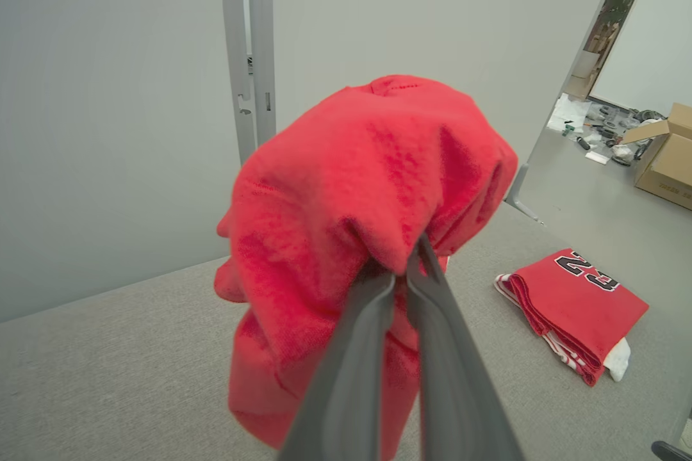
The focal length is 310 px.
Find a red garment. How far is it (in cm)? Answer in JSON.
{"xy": [578, 305], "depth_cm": 43.1}
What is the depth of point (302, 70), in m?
0.607
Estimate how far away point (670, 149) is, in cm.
182.4
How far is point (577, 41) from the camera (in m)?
1.051
